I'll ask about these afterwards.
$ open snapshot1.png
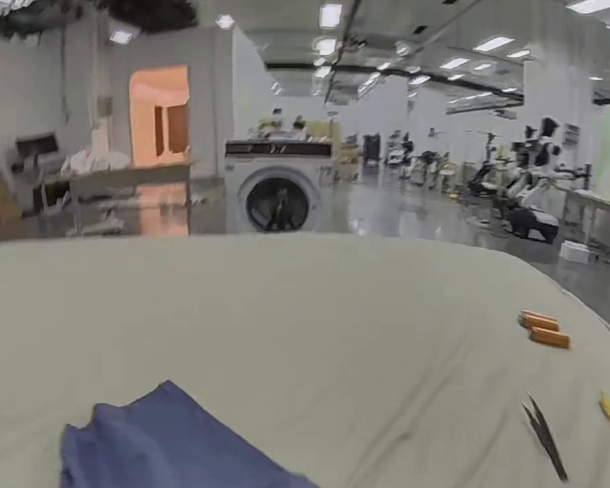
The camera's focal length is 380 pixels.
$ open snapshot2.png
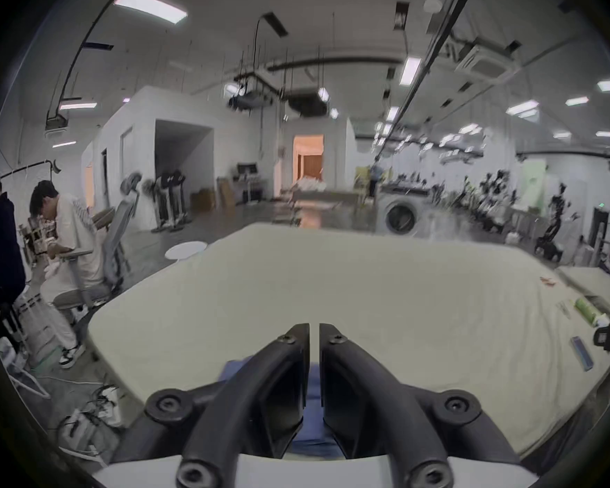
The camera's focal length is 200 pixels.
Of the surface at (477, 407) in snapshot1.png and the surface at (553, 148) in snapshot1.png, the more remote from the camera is the surface at (553, 148) in snapshot1.png.
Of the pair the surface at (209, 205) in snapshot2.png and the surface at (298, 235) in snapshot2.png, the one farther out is the surface at (209, 205) in snapshot2.png.
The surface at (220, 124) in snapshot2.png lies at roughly 4.77 m from the camera.
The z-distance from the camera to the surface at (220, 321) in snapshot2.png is 0.45 m.
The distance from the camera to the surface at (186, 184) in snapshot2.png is 5.43 m.
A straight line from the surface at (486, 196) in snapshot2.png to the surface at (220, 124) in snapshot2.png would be 8.04 m long.
